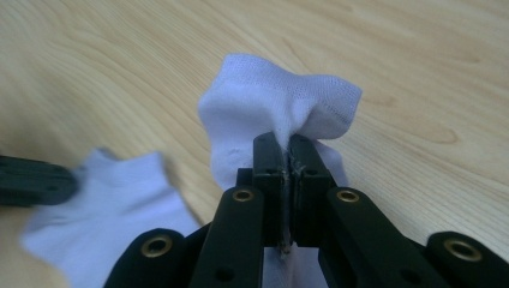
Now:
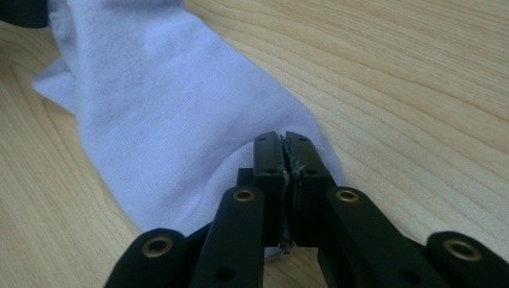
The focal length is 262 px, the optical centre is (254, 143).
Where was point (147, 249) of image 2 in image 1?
on the gripper
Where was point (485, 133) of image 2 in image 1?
out of view
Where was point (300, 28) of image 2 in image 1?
hidden
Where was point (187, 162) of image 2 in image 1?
out of view
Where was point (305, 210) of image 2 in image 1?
on the gripper
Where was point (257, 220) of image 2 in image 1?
on the gripper
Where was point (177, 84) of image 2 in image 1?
hidden
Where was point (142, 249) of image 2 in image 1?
on the gripper
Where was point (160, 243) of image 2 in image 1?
on the gripper
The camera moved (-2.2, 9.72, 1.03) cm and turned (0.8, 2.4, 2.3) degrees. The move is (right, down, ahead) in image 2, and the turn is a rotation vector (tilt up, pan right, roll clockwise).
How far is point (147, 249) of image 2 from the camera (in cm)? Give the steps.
Same point in image 1: it moves with the camera, so can't triangulate
Depth ≈ 5.7 cm
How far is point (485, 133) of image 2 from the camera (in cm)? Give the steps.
Same point in image 1: out of view, so can't triangulate
Depth ≈ 11.0 cm
